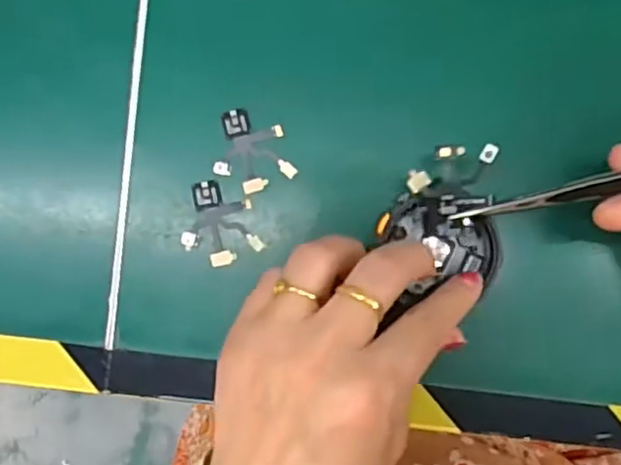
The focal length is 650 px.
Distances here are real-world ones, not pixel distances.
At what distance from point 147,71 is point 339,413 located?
0.535 feet

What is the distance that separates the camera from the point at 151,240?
27.3 centimetres

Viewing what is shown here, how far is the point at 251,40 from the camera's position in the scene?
274 mm

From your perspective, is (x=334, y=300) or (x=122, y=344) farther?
(x=122, y=344)

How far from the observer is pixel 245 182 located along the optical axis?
272mm

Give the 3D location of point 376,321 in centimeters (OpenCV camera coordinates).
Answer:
(2.2, 3.1, 22.6)

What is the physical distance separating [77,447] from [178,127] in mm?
916

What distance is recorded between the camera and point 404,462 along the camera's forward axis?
39.6 cm

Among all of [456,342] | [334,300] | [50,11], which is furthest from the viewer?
[50,11]

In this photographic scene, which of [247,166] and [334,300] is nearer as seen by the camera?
[334,300]

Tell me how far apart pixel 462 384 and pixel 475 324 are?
0.026m

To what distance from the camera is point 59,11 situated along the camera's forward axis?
56.4cm

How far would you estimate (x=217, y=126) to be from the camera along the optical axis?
0.896ft

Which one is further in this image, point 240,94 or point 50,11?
point 50,11

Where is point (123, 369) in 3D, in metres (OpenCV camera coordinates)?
(-0.078, 0.057, 0.270)

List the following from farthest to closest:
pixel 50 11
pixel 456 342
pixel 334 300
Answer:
1. pixel 50 11
2. pixel 456 342
3. pixel 334 300

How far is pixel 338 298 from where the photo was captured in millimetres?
226

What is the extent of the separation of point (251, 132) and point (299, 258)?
0.069 m

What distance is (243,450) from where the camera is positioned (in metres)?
0.227

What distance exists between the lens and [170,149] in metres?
0.273

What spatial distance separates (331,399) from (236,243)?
8.9 centimetres

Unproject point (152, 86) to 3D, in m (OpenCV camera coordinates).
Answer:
(-0.067, -0.061, 0.274)

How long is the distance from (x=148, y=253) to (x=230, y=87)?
78 mm
